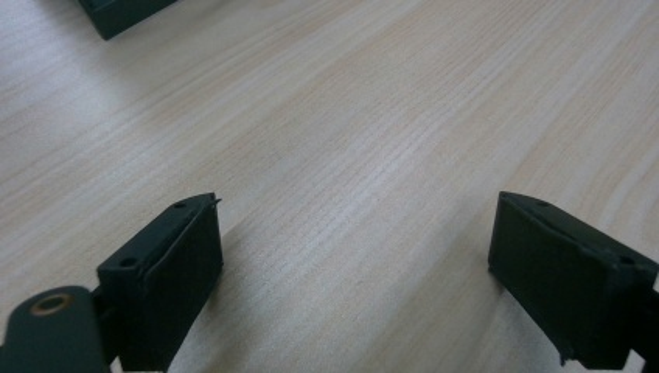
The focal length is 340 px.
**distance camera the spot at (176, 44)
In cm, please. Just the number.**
15.0

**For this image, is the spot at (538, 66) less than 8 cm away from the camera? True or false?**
False.

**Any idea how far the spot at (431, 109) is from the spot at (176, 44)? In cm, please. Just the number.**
11.5

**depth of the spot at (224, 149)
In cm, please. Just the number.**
12.4

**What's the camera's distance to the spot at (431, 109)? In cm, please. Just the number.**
13.4

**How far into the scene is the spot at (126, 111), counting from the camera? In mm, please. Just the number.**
131

